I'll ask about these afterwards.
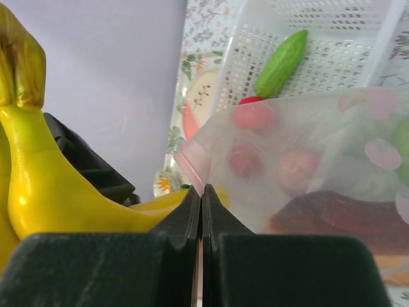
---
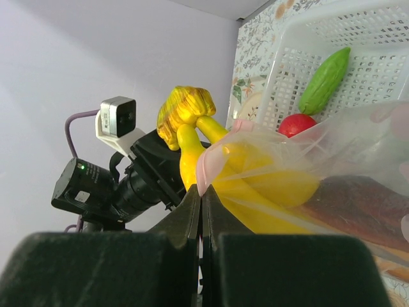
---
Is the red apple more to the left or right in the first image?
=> Right.
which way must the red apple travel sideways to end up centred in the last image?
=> Left.
